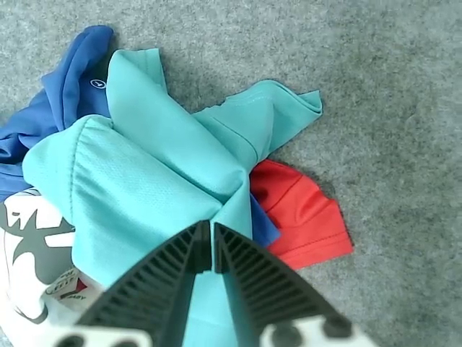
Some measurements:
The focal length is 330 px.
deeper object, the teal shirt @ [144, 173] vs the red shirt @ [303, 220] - The red shirt.
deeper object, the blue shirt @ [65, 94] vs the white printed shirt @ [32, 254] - The blue shirt.
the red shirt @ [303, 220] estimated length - 82 mm.
